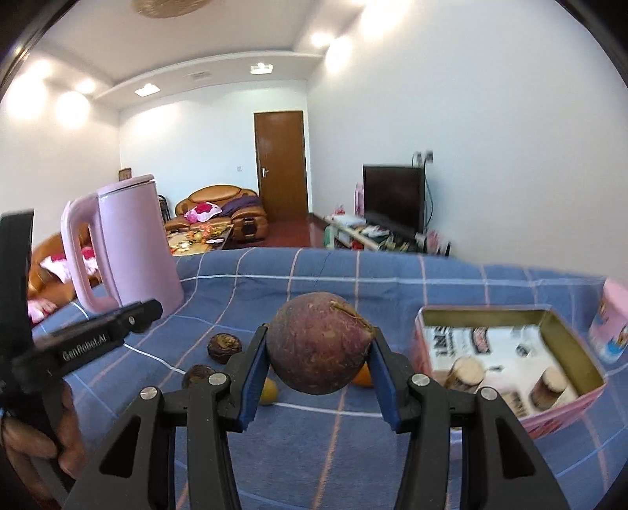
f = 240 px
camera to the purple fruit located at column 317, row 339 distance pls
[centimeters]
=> The purple fruit located at column 317, row 339 sits about 9.0cm away.
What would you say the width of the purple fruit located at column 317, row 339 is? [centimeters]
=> It measures about 4.3cm.
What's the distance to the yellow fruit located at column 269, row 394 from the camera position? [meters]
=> About 0.184m from the camera.
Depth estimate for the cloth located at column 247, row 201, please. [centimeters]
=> 336.1cm.
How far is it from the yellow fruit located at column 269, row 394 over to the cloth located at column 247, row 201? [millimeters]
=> 3512mm
